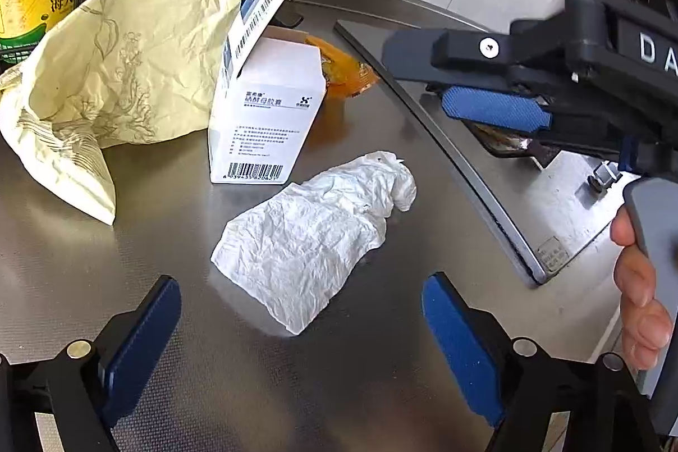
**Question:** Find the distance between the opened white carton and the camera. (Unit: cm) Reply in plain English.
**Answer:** Roughly 16.0 cm.

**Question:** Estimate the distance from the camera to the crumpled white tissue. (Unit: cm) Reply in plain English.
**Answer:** 17.2 cm.

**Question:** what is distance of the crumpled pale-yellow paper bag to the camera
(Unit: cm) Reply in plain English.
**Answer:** The depth is 15.8 cm.

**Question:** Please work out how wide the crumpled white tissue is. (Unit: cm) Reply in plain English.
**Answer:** About 5.6 cm, judging by the image.

